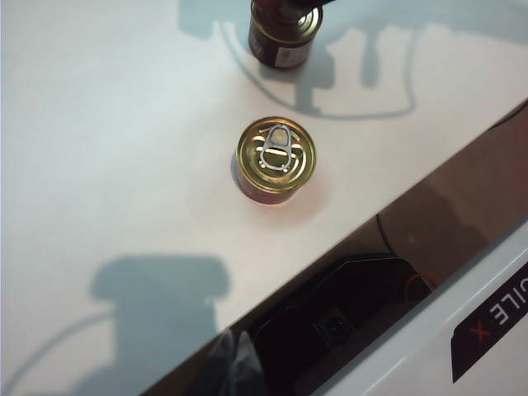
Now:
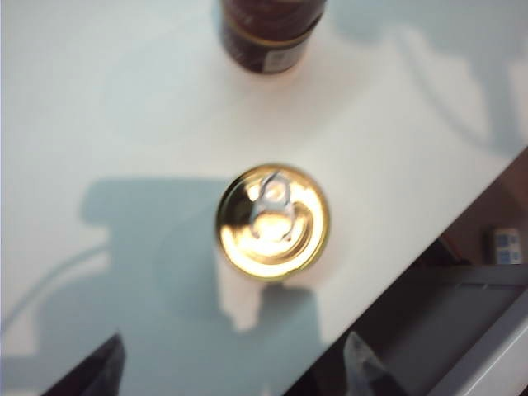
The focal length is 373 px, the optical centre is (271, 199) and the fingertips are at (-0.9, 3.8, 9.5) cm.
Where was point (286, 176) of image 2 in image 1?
[288, 126]
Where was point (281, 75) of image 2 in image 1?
[290, 72]
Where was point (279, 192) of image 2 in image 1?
[282, 136]
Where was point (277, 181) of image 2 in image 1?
[281, 129]
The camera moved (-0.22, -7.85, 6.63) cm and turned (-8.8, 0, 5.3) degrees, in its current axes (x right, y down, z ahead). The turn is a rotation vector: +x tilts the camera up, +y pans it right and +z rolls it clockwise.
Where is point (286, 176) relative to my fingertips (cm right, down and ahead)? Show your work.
Match in image 1: (288, 126)
Lens distortion: small
With the camera's turn undone = (288, 126) rotated by (8.8, 0, -5.3) degrees = (279, 63)
Shift in y = 63 - 176 = -113 px
Pixels from centre = 63 - 199 = -136 px
Depth = (focal length · move down - pixels from centre · move ahead) / shift = (373 · (-7.85) - (-136) · 6.63) / (-113) = (-2928.05 - (-901.68)) / (-113) = -2026.37 / (-113) = 17.9 cm
Right of the camera = (x - centre x) · depth / focal length = (286 - 271) · 17.9 / 373 = 0.7 cm
Down from the camera = (y - centre y) · depth / focal length = (176 - 199) · 17.9 / 373 = -1.1 cm
From the fingertips = (right, down, depth) - fingertips = (0.7, -1.1, 17.9) - (-0.9, 3.8, 9.5) = (1.6, -4.9, 8.4) cm
Between the fingers? no
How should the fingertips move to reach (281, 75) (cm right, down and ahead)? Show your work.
Match in image 1: (290, 72)
Lens distortion: small
With the camera's turn undone = (290, 72) rotated by (8.8, 0, -5.3) degrees = (276, 3)
Shift in y = 3 - 75 = -72 px
Pixels from centre = 3 - 199 = -196 px
Depth = (focal length · move down - pixels from centre · move ahead) / shift = (373 · (-7.85) - (-196) · 6.63) / (-72) = (-2928.05 - (-1299.48)) / (-72) = -1628.57 / (-72) = 22.6 cm
Right of the camera = (x - centre x) · depth / focal length = (281 - 271) · 22.6 / 373 = 0.6 cm
Down from the camera = (y - centre y) · depth / focal length = (75 - 199) · 22.6 / 373 = -7.5 cm
From the fingertips = (right, down, depth) - fingertips = (0.6, -7.5, 22.6) - (-0.9, 3.8, 9.5) = (1.5, -11.3, 13.1) cm
Between the fingers? no
